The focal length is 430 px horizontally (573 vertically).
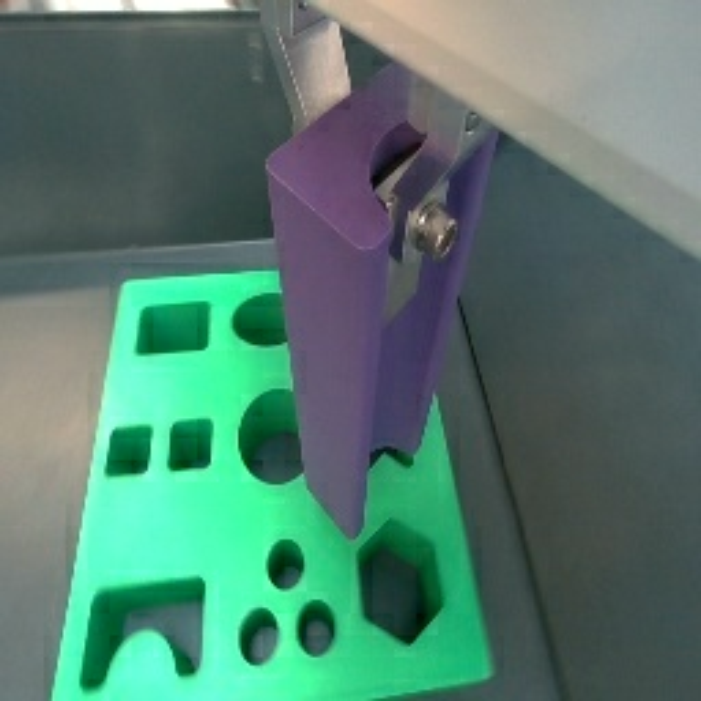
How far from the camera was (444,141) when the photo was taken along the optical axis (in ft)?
0.38

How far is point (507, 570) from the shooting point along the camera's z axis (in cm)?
30.2

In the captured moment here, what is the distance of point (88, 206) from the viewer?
384 mm

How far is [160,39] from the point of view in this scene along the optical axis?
330 millimetres

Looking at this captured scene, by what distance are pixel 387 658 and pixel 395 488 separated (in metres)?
0.07

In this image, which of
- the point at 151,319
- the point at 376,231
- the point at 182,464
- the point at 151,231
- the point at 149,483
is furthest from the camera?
the point at 151,231

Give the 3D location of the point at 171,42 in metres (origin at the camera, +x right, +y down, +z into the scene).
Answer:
(-0.134, -0.181, 0.332)

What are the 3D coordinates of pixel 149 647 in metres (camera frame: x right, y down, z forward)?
(-0.103, 0.119, 0.226)

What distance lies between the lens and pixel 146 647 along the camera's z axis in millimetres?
226

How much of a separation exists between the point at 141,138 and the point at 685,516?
1.442 ft

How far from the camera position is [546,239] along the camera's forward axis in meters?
0.35

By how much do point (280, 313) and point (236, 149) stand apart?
124 millimetres

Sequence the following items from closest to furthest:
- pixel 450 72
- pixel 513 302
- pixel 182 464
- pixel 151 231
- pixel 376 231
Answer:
pixel 450 72 < pixel 376 231 < pixel 182 464 < pixel 513 302 < pixel 151 231

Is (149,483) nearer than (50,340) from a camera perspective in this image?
Yes

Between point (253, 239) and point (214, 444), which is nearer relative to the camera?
point (214, 444)

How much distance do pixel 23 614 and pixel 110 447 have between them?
9.8 centimetres

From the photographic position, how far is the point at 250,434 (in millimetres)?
307

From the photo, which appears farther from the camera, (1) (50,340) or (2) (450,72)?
(1) (50,340)

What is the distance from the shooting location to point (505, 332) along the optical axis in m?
0.36

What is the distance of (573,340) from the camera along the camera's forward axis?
31.2 centimetres

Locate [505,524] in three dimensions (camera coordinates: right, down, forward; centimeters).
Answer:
(12.1, 9.7, 31.6)

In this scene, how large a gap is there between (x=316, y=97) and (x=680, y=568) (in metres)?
0.27

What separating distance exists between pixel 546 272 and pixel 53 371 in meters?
0.41
